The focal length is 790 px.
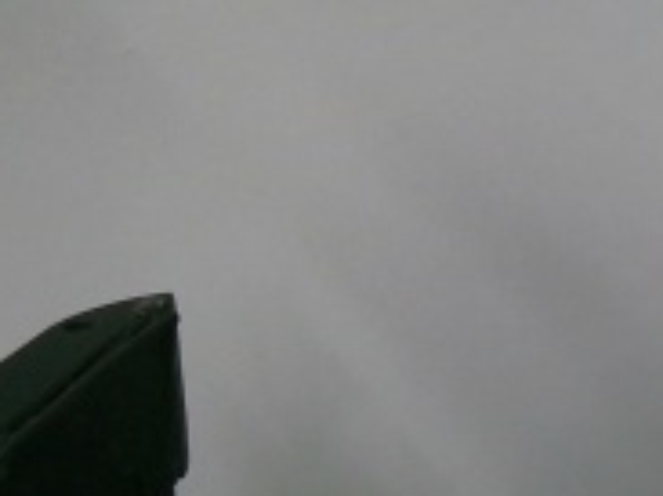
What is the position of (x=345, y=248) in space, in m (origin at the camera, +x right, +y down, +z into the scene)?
(0.003, 0.000, 0.155)

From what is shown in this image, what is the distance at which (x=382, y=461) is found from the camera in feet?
0.42

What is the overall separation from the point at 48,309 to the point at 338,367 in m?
0.06

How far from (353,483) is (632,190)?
78 millimetres

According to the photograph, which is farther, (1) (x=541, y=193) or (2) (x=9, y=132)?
(2) (x=9, y=132)

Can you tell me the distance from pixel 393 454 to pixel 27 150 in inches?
4.25

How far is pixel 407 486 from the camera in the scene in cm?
12.6

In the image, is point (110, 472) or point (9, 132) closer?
point (110, 472)

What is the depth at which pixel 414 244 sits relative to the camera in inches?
5.99

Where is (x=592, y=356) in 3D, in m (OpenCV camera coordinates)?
(0.045, 0.019, 0.132)

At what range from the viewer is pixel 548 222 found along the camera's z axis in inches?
5.87

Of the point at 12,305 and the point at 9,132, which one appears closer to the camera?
the point at 12,305

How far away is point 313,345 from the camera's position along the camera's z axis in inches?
5.68

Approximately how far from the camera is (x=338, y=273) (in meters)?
0.15

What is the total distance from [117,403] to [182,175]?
10.1cm

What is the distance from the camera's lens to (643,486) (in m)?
0.12

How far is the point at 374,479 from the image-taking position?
0.421 feet

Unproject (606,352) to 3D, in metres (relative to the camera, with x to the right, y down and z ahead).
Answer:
(0.048, 0.018, 0.132)

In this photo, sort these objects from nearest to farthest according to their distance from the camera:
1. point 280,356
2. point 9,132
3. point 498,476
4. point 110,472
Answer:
point 110,472, point 498,476, point 280,356, point 9,132

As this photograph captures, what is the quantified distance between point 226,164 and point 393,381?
0.06 m

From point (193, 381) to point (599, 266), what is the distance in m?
0.08

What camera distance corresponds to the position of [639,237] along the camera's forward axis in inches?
5.64

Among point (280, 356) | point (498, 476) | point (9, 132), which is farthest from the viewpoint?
point (9, 132)
